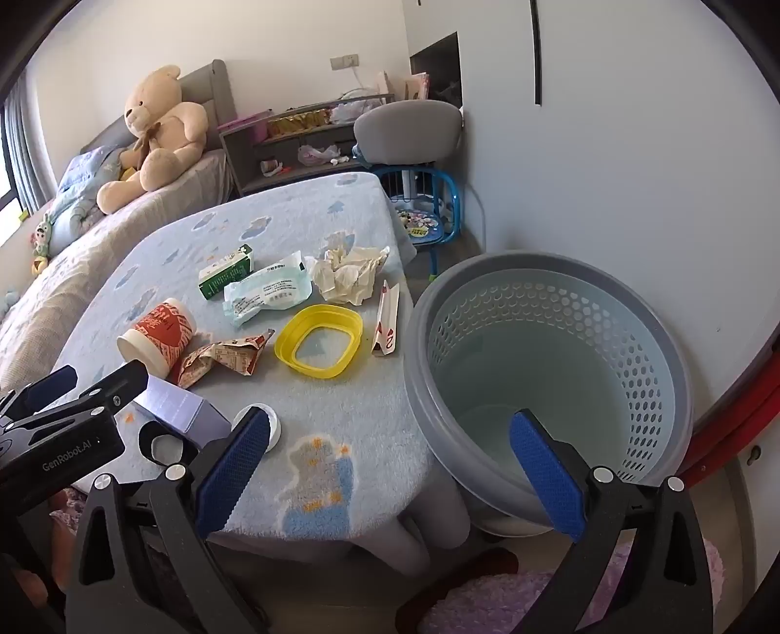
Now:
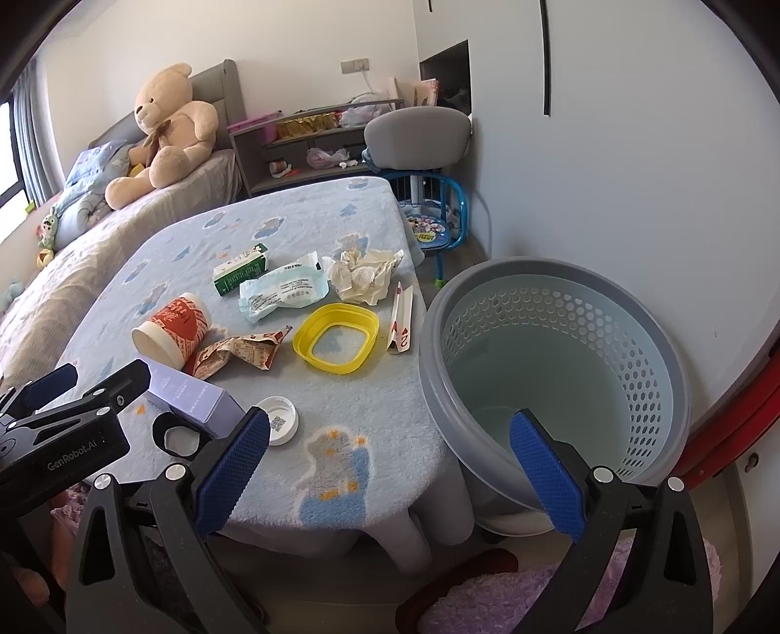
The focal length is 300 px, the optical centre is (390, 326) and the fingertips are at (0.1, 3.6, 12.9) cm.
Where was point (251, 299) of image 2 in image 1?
[234, 302]
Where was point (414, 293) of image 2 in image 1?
[401, 291]
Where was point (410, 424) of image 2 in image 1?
[396, 432]
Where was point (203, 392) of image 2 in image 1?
[184, 401]
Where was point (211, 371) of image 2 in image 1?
[194, 379]
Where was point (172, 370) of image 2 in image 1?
[155, 378]
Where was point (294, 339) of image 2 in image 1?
[276, 343]
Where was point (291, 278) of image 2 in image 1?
[274, 279]
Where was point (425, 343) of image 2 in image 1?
[410, 345]
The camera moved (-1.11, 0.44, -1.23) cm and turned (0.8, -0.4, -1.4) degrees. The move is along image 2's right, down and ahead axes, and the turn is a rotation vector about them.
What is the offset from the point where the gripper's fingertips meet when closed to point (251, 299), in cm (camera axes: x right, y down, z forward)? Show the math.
Match in image 1: (234, 302)
Lens distortion: too large to triangulate
Depth by eye ≈ 30.6 cm
Right of the camera ≈ -15.4 cm
Down from the camera ≈ -3.1 cm
From the fingertips = (right, down, depth) − fingertips = (-15.4, -3.1, 30.6) − (0.1, 3.6, 12.9) = (-15.5, -6.7, 17.7) cm
Between the fingers? no
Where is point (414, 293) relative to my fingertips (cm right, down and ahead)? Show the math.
Match in image 1: (401, 291)
Lens distortion: small
Corrected for the turn = (401, 291) rotated by (-0.8, 0.4, 1.4) degrees = (404, 296)
Shift in x = 404 − 414 = -10 px
Pixels from centre = 404 − 390 = 14 px
Depth = (focal length × move right − pixels from centre × move ahead) ÷ shift = (300 × (-1.11) − 14 × (-1.23)) ÷ (-10) = (-333 − (-17.22)) ÷ (-10) = -315.78 ÷ (-10) = 31.6 cm
Right of the camera = (x − centre x) × depth ÷ focal length = (414 − 390) × 31.6 ÷ 300 = 2.5 cm
Down from the camera = (y − centre y) × depth ÷ focal length = (293 − 326) × 31.6 ÷ 300 = -3.5 cm
From the fingertips = (right, down, depth) − fingertips = (2.5, -3.5, 31.6) − (0.1, 3.6, 12.9) = (2.4, -7.1, 18.7) cm
Between the fingers? no
